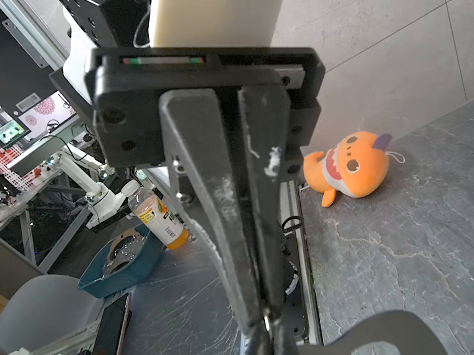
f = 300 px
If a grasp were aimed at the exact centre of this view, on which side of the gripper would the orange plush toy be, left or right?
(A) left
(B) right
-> B
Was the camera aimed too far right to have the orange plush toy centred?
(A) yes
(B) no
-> B
